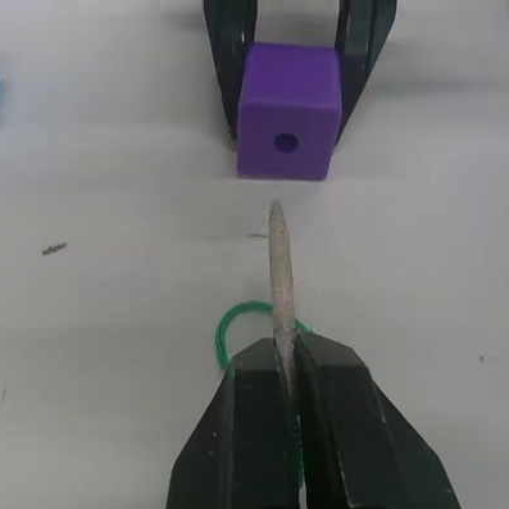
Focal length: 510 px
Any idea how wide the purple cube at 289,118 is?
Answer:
I'd estimate 2.9 cm.
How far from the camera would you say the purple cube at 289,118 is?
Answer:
Roughly 14.2 cm.
